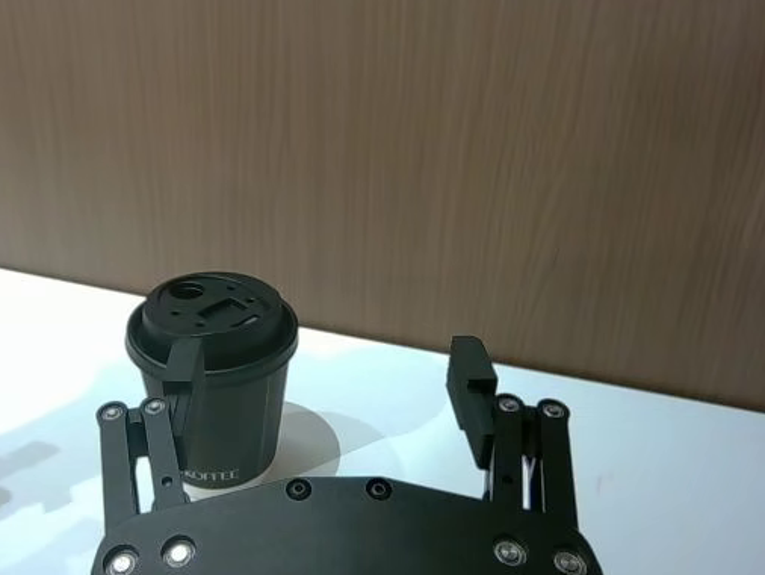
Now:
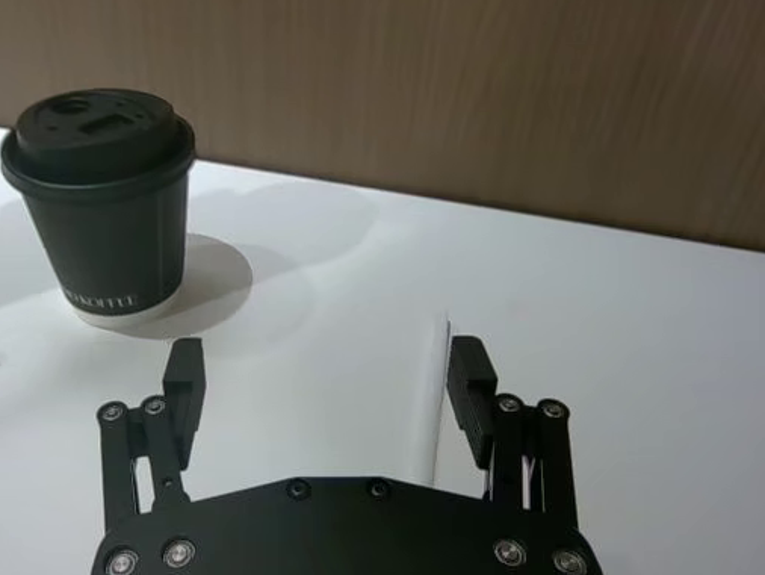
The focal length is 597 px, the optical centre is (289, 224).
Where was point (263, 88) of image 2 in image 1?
[340, 259]
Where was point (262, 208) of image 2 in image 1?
[340, 373]
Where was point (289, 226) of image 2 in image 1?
[369, 393]
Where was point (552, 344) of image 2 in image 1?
[648, 528]
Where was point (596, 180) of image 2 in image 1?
[667, 351]
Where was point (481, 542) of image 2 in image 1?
on the gripper
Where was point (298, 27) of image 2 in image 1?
[375, 208]
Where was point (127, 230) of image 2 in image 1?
[238, 409]
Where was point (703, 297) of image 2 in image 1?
out of view
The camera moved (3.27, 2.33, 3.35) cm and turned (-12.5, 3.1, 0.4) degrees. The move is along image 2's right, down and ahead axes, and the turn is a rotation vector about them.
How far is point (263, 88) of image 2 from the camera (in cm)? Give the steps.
In image 1: (340, 259)
Lens distortion: small
With the camera's turn undone = (340, 259) rotated by (12.5, -3.1, -0.4) degrees = (308, 128)
Disparity in x = 308 - 263 = 45 px
Pixels from centre = 308 - 289 = 19 px
Depth = (focal length * move right - pixels from centre * move ahead) / disparity = (597 * 3.27 - 19 * 3.35) / 45 = (1952.19 - 63.65) / 45 = 1888.54 / 45 = 42.0 cm
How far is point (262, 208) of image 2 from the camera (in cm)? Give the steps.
In image 1: (340, 373)
Lens distortion: small
With the camera's turn undone = (340, 373) rotated by (12.5, -3.1, -0.4) degrees = (307, 239)
Disparity in x = 307 - 262 = 45 px
Pixels from centre = 307 - 289 = 18 px
Depth = (focal length * move right - pixels from centre * move ahead) / disparity = (597 * 3.27 - 18 * 3.35) / 45 = (1952.19 - 60.3) / 45 = 1891.89 / 45 = 42.0 cm
